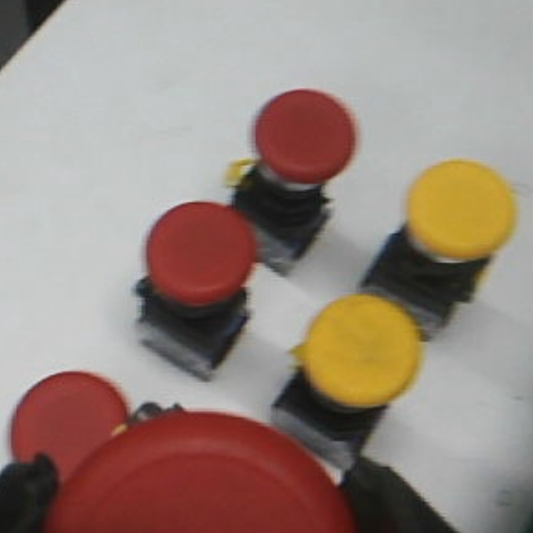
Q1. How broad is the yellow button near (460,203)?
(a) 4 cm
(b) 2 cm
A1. a

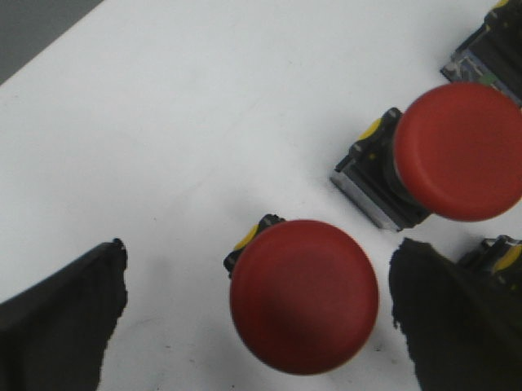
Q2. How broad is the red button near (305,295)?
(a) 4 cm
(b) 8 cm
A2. a

